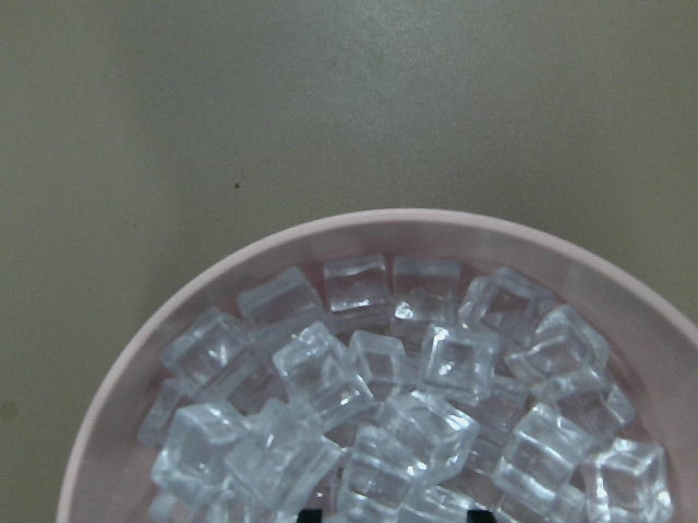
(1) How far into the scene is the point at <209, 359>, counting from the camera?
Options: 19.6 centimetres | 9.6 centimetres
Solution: 19.6 centimetres
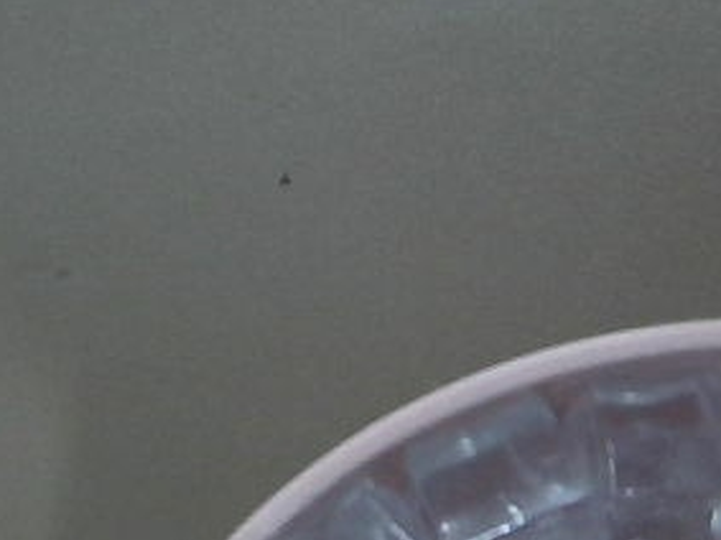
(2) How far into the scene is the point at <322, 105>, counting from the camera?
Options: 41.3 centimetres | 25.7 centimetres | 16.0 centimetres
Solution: 25.7 centimetres
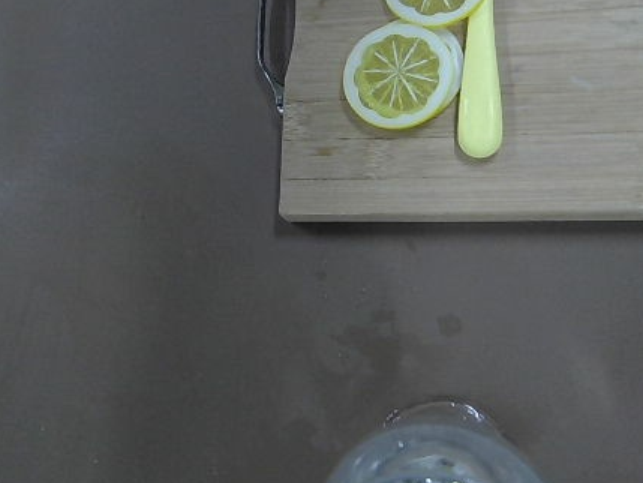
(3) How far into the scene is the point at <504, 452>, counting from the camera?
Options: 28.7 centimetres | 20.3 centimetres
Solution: 20.3 centimetres
